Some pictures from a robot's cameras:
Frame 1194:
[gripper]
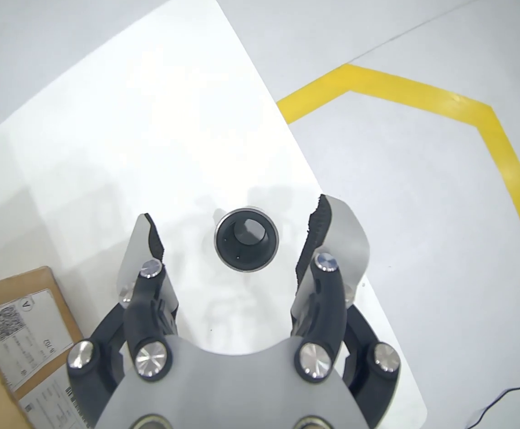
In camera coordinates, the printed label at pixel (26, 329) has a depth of 7 in.
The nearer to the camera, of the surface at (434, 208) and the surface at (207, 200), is the surface at (207, 200).
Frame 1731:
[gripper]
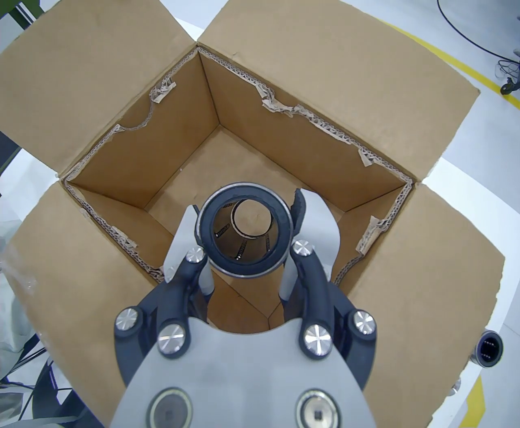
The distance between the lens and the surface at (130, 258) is 7 in.
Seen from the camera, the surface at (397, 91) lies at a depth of 7 in.
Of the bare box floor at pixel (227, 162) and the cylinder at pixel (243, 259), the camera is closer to the cylinder.
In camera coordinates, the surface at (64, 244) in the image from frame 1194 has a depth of 9 in.
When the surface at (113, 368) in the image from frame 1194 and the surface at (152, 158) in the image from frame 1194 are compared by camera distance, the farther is the surface at (152, 158) in the image from frame 1194.
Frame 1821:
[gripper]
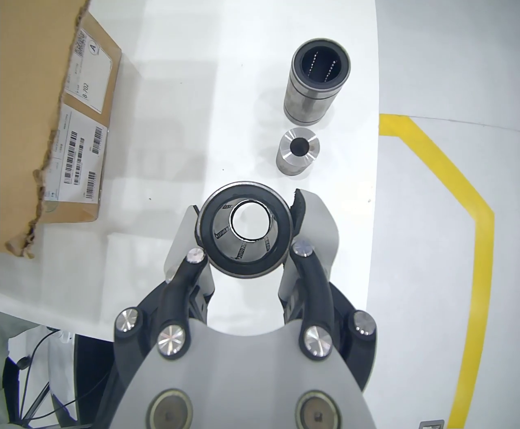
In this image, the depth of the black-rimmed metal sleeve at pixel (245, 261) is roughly 4 in.
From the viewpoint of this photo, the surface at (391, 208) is 31 in away.
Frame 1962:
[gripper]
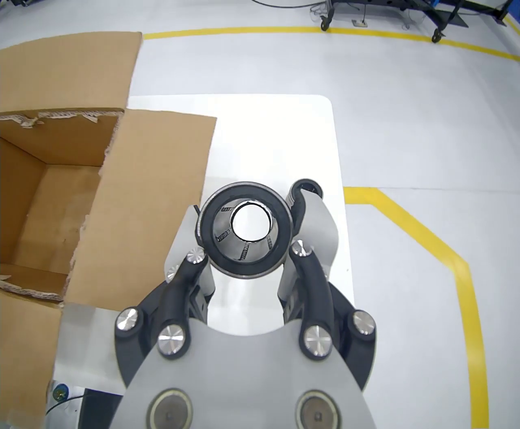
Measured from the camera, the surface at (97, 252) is 7 in away.
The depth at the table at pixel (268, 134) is 16 in.
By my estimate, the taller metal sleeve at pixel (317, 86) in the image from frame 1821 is 6 in from the camera.
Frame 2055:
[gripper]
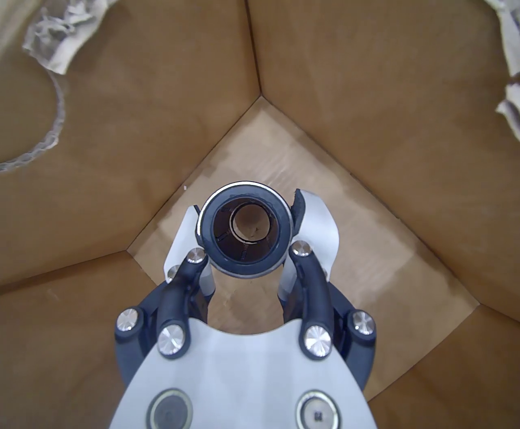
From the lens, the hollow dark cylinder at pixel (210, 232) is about 4 in away.
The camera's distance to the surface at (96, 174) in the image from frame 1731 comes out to 9 in.
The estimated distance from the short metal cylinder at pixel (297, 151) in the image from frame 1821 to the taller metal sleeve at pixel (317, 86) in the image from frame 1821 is 2 in.
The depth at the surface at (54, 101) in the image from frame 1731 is 7 in.
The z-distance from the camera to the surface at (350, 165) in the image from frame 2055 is 6 in.
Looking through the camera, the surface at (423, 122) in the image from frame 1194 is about 31 in away.
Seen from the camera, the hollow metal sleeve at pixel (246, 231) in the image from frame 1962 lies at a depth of 14 in.
